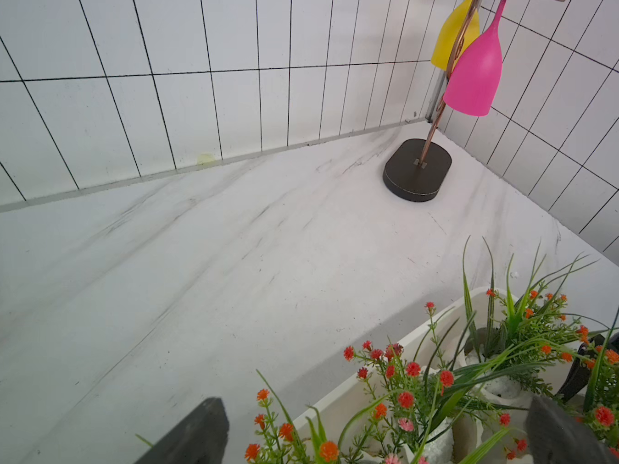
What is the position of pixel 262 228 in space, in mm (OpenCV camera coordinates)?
(-64, -4, 483)

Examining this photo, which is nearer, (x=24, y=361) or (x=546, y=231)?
(x=24, y=361)

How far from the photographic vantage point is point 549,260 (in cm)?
49.0

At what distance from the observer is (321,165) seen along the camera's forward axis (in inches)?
23.93

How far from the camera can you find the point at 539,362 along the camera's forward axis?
21.9 cm

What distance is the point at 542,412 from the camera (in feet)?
0.232

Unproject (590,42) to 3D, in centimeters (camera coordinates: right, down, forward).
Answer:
(53.5, -34.2, 50.2)

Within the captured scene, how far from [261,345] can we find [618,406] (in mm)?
333

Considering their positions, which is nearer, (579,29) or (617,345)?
(617,345)

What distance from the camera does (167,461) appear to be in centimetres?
8.1

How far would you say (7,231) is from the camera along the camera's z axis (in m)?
0.446

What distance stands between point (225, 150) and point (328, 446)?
542mm

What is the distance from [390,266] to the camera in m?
0.455

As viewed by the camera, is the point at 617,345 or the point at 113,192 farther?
the point at 113,192

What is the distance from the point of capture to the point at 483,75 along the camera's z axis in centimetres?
45.2

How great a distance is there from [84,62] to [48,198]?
181mm

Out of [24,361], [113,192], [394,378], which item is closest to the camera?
[394,378]

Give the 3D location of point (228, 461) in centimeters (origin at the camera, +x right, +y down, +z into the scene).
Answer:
(-6.8, 19.3, 29.2)

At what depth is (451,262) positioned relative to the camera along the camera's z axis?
471mm

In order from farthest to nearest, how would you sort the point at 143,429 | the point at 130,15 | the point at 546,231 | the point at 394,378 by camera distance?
the point at 546,231, the point at 130,15, the point at 143,429, the point at 394,378

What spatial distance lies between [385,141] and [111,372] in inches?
23.88

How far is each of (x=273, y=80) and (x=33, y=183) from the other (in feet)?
1.205

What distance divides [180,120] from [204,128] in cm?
3.9
